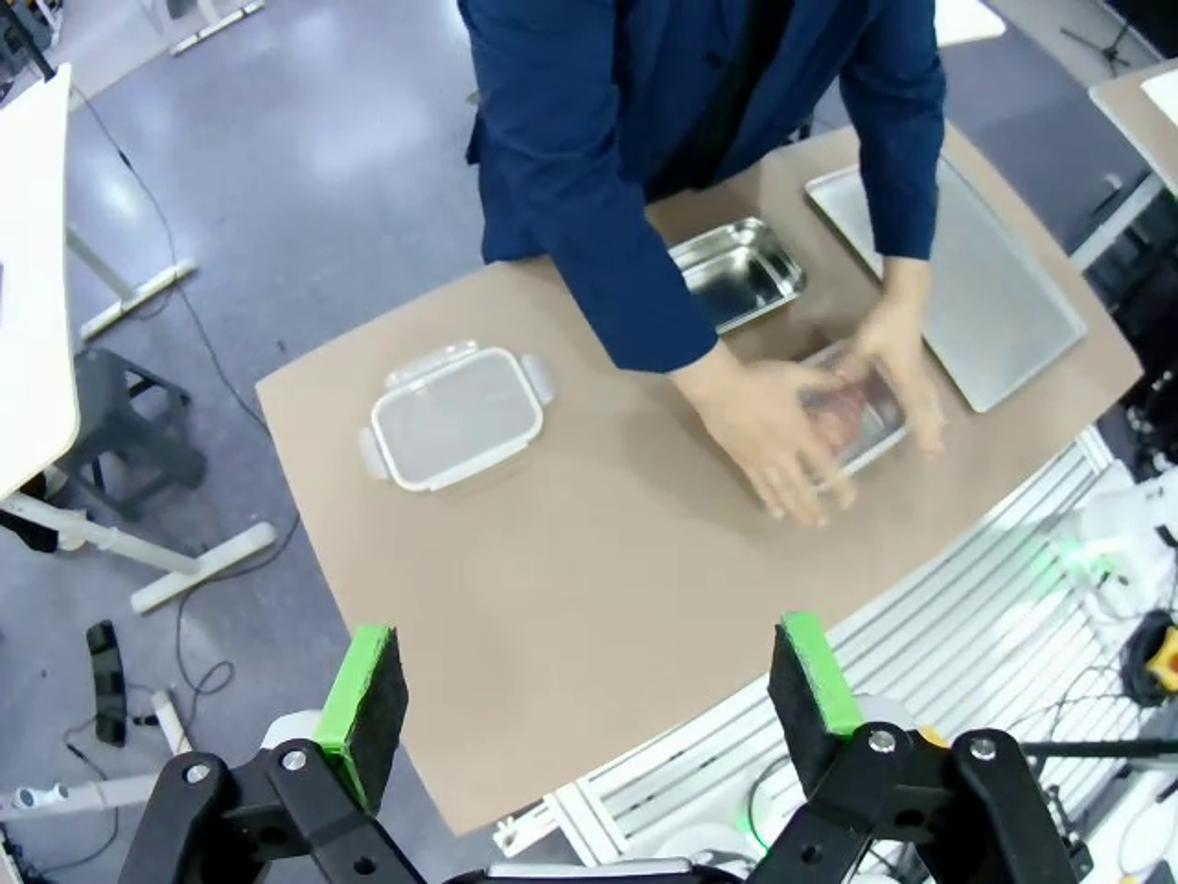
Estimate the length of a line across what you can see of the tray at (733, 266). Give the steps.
True span ≈ 12.5 cm
Opposite edges: (719, 227), (762, 314)
Apparent span = √((762 − 719)² + (314 − 227)²) = 97 px
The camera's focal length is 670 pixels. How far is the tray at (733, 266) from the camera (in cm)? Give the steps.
Depth = focal length × true span ÷ apparent span = 670 × 12.5 ÷ 97 = 86.3 cm
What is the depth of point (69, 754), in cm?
140.1
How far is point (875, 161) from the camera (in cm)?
64.9
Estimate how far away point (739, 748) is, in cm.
77.9
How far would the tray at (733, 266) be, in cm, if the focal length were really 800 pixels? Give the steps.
Depth = focal length × true span ÷ apparent span = 800 × 12.5 ÷ 97 = 103.1 cm
